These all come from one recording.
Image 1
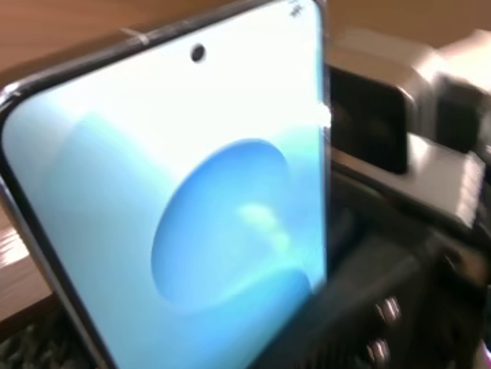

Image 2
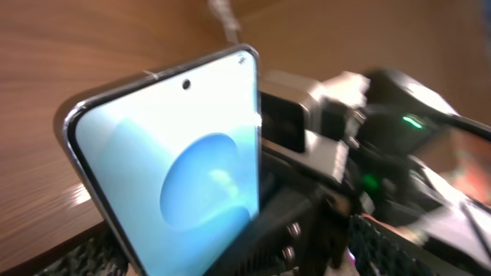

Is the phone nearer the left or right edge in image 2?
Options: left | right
left
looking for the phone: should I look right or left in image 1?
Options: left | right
left
